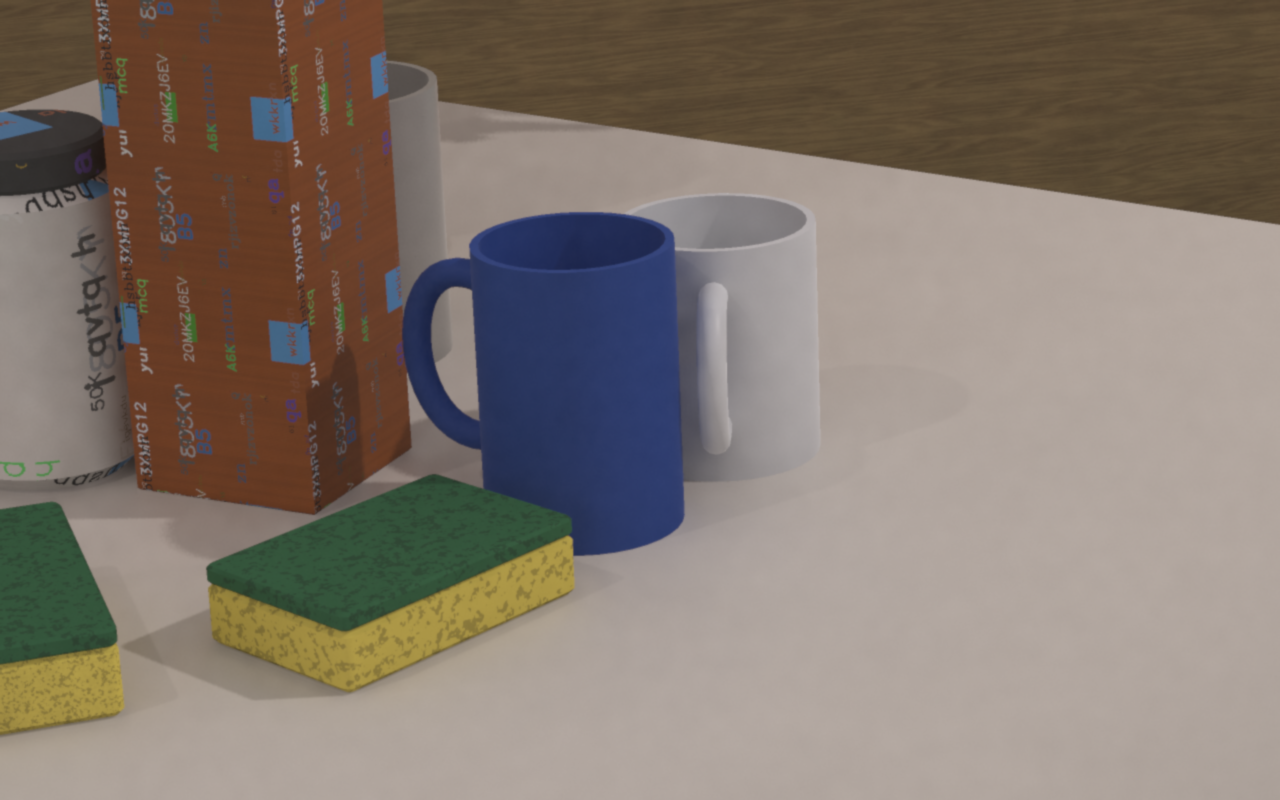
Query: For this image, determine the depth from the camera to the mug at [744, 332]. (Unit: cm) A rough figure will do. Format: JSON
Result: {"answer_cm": 114}
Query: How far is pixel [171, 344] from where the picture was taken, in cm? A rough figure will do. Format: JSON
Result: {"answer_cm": 114}
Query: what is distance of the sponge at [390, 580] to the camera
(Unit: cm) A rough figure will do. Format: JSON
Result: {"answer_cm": 101}
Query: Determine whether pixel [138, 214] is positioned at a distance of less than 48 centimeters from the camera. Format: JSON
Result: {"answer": false}
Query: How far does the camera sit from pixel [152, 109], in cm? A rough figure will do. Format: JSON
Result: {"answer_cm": 111}
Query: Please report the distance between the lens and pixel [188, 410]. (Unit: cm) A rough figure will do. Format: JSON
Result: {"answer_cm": 115}
